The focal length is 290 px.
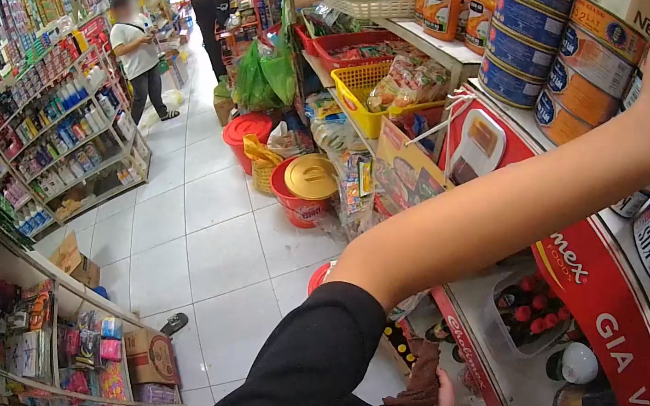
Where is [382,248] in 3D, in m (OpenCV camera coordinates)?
(0.037, 0.029, 0.181)

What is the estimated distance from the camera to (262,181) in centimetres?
177.8

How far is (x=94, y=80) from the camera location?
140.4 cm

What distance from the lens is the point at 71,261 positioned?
1.186 meters

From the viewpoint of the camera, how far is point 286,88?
4.503ft

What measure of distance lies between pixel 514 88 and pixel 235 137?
169.5 centimetres

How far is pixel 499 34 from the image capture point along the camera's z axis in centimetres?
21.7

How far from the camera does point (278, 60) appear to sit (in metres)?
1.226

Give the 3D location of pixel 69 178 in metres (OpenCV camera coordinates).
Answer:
(-2.199, -0.231, 1.689)

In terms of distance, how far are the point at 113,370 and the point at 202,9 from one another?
2.732 metres

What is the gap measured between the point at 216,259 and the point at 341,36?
4.533 feet

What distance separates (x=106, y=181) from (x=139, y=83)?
995mm

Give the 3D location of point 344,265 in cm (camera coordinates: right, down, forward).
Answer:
(1.3, 4.4, 19.7)

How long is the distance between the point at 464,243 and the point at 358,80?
0.868m

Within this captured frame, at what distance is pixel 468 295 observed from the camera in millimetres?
493

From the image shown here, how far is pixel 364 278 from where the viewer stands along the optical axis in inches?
7.02

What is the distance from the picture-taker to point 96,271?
154.7cm

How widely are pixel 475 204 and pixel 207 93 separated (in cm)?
339.5
